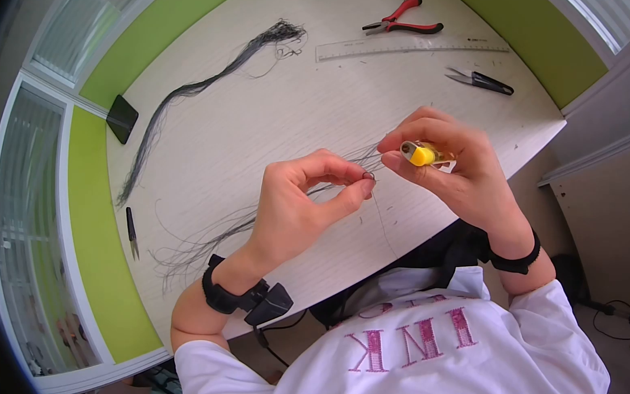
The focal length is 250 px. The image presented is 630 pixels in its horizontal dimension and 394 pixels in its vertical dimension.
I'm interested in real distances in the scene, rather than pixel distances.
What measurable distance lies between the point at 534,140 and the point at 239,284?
400 mm

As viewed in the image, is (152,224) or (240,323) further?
(152,224)

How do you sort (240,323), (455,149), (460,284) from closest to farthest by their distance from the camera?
(455,149), (240,323), (460,284)

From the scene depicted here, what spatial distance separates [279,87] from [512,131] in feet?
1.094

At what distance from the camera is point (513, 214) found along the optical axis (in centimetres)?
15.1

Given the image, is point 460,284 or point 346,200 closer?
point 346,200

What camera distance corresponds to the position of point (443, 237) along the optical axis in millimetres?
428

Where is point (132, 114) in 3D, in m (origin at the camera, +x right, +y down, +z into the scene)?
(-0.411, -0.166, 0.418)

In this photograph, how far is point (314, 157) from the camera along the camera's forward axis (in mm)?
193

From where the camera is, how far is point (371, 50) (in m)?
0.300

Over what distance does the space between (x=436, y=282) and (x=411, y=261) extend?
0.285 ft

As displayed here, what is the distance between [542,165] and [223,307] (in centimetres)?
131.4

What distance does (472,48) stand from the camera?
0.261 metres

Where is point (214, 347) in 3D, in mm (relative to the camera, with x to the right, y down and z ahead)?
(-125, 179, 239)

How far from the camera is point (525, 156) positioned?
0.772 feet

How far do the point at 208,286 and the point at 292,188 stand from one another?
0.146 m

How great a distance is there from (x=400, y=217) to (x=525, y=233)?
143 millimetres

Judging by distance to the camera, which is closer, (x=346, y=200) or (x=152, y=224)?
(x=346, y=200)

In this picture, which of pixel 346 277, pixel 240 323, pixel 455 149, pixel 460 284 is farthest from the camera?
pixel 460 284

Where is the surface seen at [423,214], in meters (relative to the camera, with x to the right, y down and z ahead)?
(0.125, 0.022, 0.268)

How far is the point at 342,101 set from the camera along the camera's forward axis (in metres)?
0.304

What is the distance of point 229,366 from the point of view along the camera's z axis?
220 millimetres

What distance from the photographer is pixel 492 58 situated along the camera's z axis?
252mm
